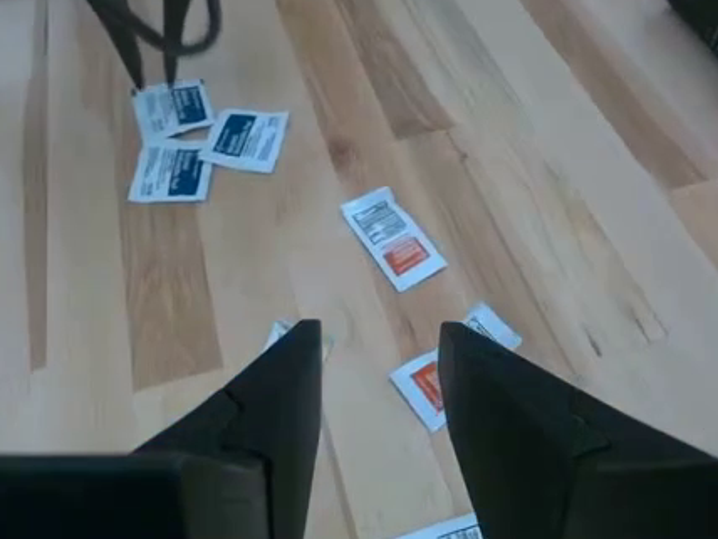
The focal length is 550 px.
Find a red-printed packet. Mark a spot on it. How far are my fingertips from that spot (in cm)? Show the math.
Where the fingertips would meet: at (382, 341), depth ≈ 10.9 cm
Red-printed packet: at (398, 244), depth ≈ 30.3 cm
Forward = object depth - fingertip depth = 30.3 - 10.9 = 19.4 cm
Right of the fingertips ≈ 2.7 cm
Down from the fingertips ≈ -2.1 cm
Total distance = sqrt(forward^2 + right^2 + down^2) = sqrt(19.4^2 + 2.7^2 + (-2.1)^2) = 19.7 cm
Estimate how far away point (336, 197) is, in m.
0.325
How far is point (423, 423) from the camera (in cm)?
25.4
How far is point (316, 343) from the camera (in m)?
0.095
